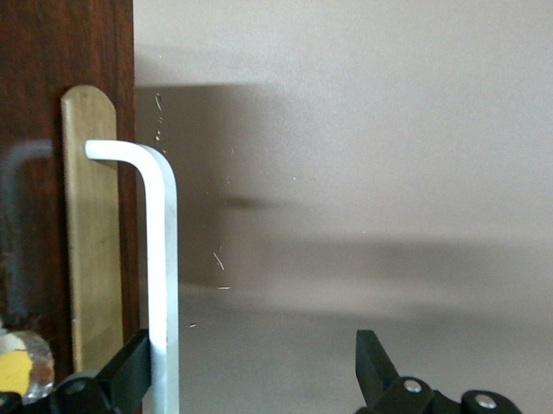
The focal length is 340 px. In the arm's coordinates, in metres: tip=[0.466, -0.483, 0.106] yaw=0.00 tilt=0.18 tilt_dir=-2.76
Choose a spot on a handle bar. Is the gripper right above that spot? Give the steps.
Handle bar: pixel (161, 276)
Going straight down, the gripper lands at: (290, 263)
Error right in the image ~ -0.029 m
Error up in the image ~ 0.042 m (measured in the arm's xy plane; from this camera angle, the point appears below the landing spot)
Image right, in the arm's axes = (cos(yaw), sin(yaw)) = (cos(0.00), sin(0.00)) = (1.000, 0.000)
Image up, in the arm's axes = (-sin(yaw), cos(yaw)) = (0.000, 1.000)
Move = error right * image right + error up * image up = -0.029 * (1.000, 0.000) + 0.042 * (0.000, 1.000) = (-0.029, 0.042) m
Target = tip + move = (0.466, -0.483) + (-0.029, 0.042) = (0.437, -0.441) m
Length of the move = sqrt((-0.029)**2 + 0.042**2) = 0.051 m
Lined up (within 0.02 m)? 0.051 >= 0.02, so no
